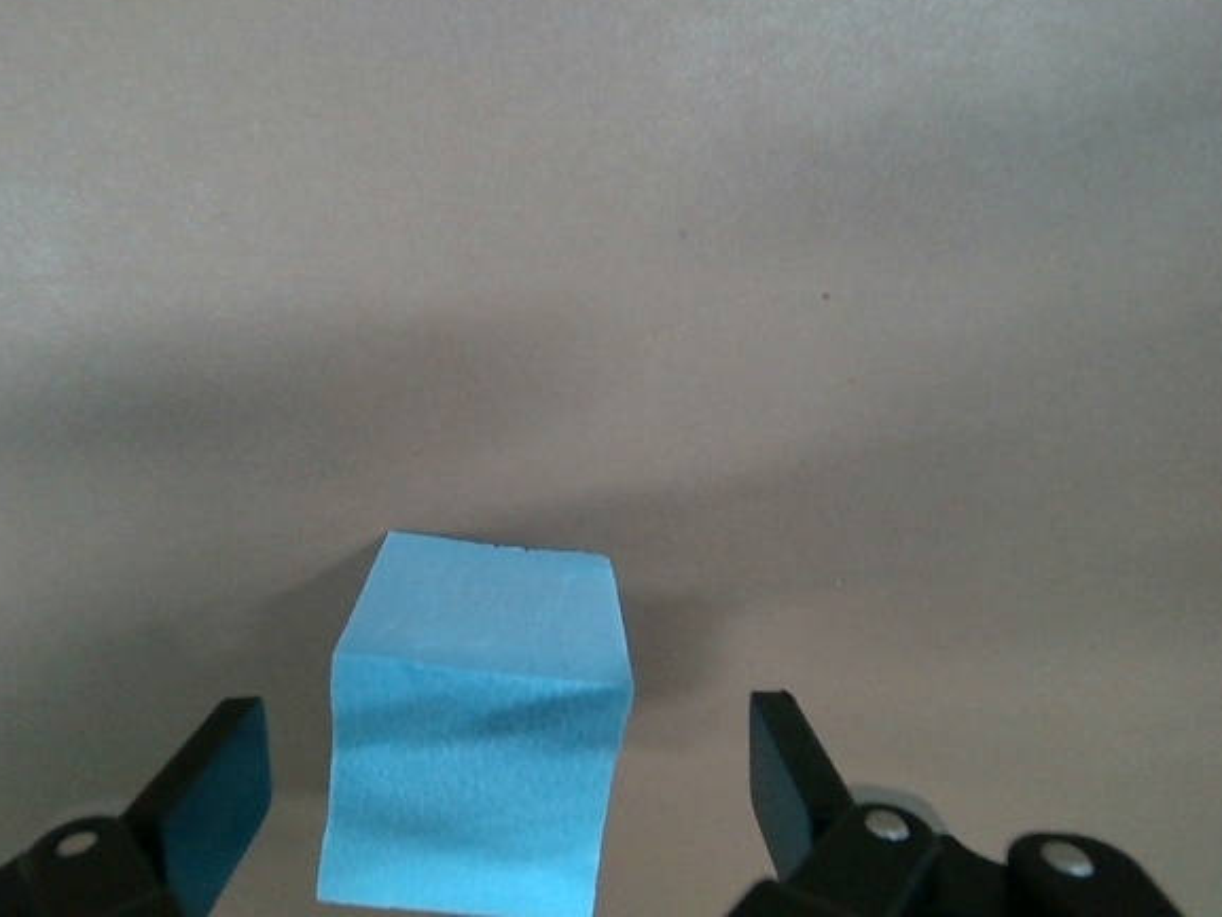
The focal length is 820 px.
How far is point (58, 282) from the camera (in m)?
0.191
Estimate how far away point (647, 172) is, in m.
0.190
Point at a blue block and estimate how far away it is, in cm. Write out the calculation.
Position in the image: (481, 661)
Edges: (335, 715), (621, 740)
Span in pixels = sqrt((621 - 335)^2 + (740 - 715)^2) = 287 px
Actual span ≈ 5.4 cm
Distance from the camera = focal length * actual span / span in pixels = 820 * 5.4 / 287 = 15.4 cm
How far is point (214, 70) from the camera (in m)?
0.182
